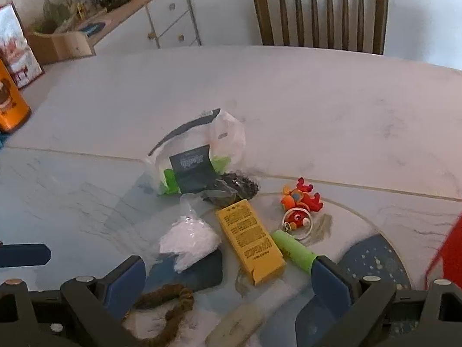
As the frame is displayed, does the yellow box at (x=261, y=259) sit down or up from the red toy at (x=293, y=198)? down
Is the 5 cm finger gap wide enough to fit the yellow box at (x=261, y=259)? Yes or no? yes
